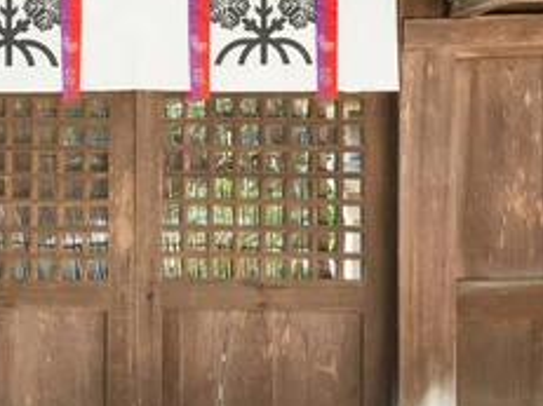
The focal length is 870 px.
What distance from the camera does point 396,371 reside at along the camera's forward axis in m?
5.11

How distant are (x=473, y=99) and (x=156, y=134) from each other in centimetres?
177

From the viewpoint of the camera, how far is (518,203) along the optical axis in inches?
202

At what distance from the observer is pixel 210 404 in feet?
16.8

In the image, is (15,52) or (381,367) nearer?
(15,52)

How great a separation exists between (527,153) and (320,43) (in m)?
1.35

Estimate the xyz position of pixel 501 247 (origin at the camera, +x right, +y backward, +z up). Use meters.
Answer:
(1.25, -5.14, -0.23)

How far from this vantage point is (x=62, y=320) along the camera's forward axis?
4922 millimetres

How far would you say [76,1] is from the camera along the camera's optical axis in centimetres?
448

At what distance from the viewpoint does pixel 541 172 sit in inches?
202

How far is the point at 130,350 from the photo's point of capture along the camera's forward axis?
4969 millimetres

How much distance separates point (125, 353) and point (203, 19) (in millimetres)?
1915

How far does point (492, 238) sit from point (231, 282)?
1467 millimetres

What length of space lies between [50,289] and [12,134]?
90 cm

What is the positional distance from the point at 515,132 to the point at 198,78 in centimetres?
181

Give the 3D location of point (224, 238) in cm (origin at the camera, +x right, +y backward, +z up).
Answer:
(-28, -509, -20)

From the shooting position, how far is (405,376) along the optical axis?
16.6ft

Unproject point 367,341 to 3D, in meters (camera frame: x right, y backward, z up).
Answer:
(0.52, -5.20, -0.77)

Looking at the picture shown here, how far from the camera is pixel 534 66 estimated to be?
5.06m
